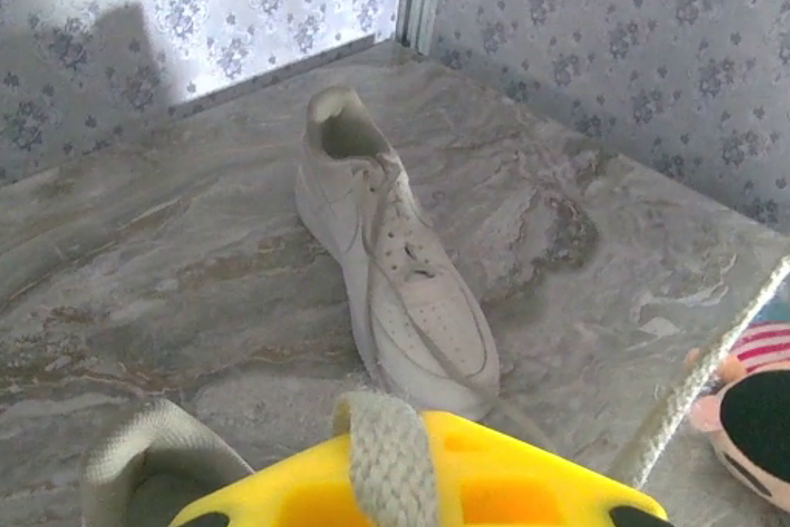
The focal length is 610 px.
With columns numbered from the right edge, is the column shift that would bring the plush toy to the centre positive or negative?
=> positive
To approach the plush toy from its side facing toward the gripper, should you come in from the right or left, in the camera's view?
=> left
